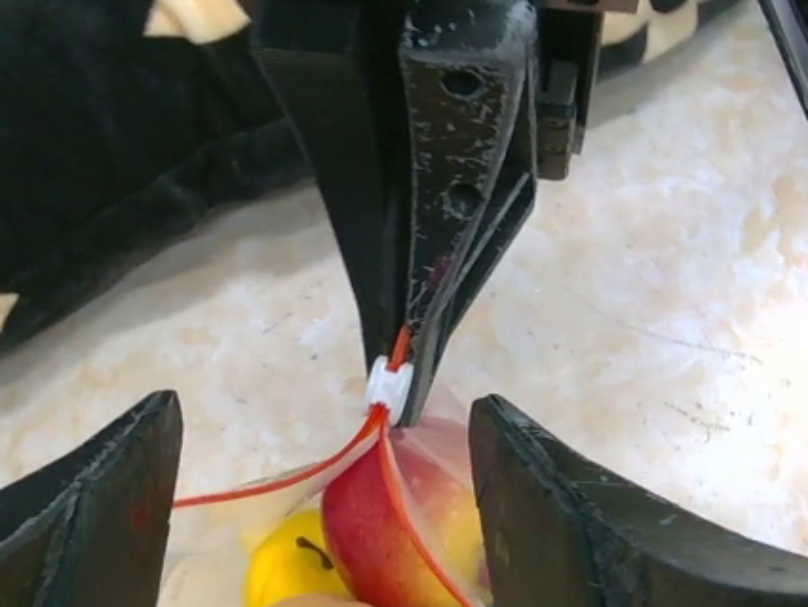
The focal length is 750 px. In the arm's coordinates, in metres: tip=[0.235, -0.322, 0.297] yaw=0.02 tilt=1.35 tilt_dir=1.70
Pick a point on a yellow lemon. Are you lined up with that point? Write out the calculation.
Yellow lemon: pixel (293, 566)
Where the gripper would land if lowered straight down: (401, 463)
Error right in the picture ≈ -0.098 m
Error up in the picture ≈ -0.004 m
Picture right, in the arm's axes = (cos(yaw), sin(yaw)) = (cos(0.02), sin(0.02)) = (1.000, 0.020)
Picture up, in the arm's axes = (-sin(yaw), cos(yaw)) = (-0.020, 1.000)
Move = error right · picture right + error up · picture up = -0.098 · (1.000, 0.020) + (-0.004) · (-0.020, 1.000) = (-0.098, -0.006) m
Target = tip + move = (0.235, -0.322) + (-0.098, -0.006) = (0.137, -0.328) m
Distance to move = √((-0.098)² + (-0.006)²) = 0.098 m
Lined up (within 0.02 m)? 0.098 ≥ 0.02, so no
